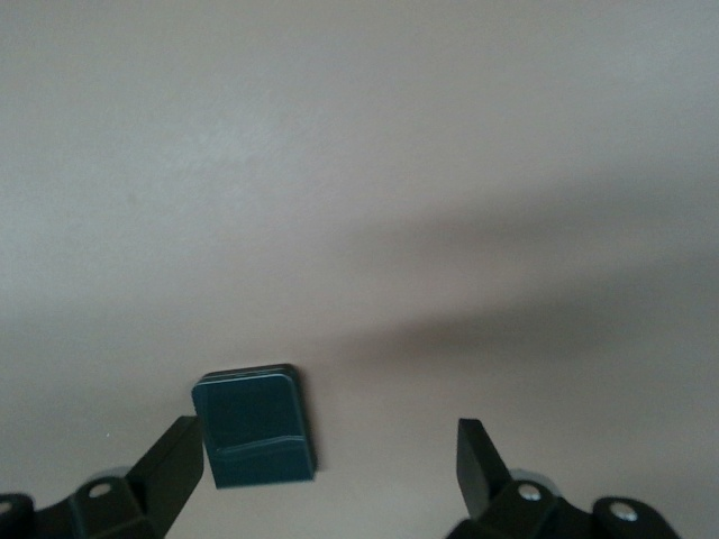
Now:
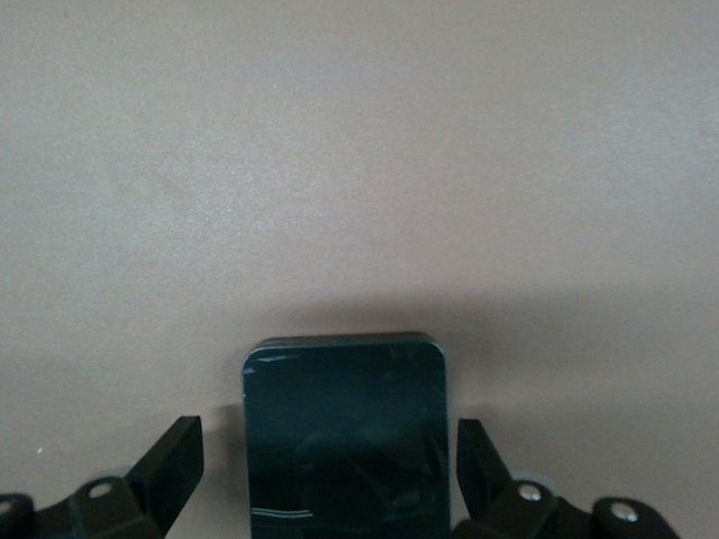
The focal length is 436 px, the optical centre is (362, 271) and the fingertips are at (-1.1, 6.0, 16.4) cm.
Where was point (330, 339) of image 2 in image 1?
[258, 371]
